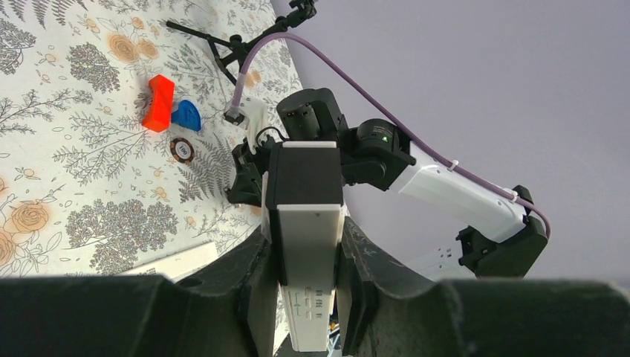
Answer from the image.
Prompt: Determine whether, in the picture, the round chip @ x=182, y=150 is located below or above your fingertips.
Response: above

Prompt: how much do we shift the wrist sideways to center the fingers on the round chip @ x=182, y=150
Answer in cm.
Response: 19.7 cm to the left

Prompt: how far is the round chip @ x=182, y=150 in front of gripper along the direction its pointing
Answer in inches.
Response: 10.1 in

